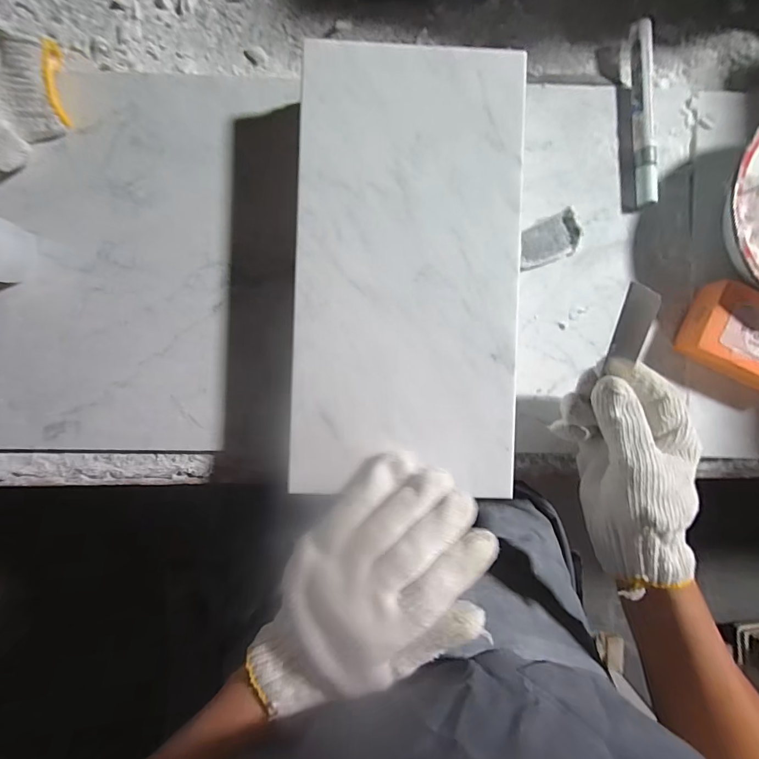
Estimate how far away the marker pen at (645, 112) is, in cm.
33.3
